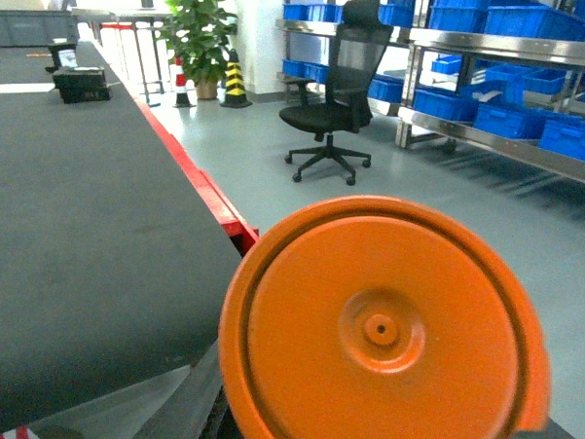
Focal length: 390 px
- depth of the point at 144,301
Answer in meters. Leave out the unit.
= 0.436
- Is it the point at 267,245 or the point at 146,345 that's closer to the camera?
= point at 267,245
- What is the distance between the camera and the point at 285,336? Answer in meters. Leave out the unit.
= 0.065
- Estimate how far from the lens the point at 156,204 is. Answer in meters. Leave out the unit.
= 0.641
